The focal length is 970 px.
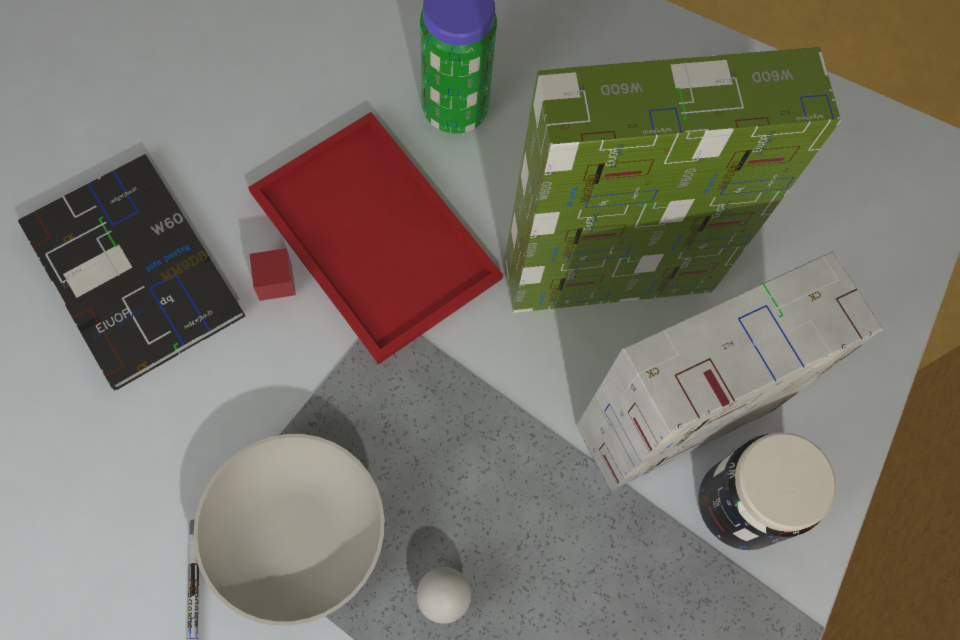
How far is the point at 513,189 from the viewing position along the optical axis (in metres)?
0.907

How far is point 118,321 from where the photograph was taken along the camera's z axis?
2.735 ft

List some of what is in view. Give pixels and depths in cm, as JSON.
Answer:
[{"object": "cube", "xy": [272, 274], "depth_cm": 83.3}, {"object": "jar", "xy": [457, 62], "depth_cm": 81.0}]

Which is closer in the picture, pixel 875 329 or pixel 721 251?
pixel 875 329

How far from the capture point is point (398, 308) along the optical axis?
85.7cm

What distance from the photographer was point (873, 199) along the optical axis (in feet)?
3.022

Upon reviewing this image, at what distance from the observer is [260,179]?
2.904 ft

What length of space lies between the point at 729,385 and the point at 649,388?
0.052 m

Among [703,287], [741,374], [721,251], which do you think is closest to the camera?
[741,374]

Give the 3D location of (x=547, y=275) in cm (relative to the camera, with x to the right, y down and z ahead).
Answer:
(5.5, -3.6, 78.9)

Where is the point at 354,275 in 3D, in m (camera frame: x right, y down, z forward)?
(-0.112, -0.040, 0.865)

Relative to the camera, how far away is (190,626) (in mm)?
757

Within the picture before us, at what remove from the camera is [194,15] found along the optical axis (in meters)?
0.956

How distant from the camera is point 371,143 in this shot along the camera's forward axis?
0.911 metres

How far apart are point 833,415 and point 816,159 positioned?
254 millimetres

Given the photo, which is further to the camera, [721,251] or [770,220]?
[770,220]

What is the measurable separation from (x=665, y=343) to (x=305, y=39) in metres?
0.526

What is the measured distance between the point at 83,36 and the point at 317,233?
0.317 m
